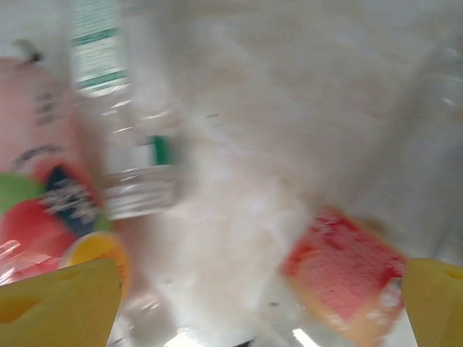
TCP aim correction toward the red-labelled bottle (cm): right by 3.9 and down by 4.1
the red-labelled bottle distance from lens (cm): 14.5
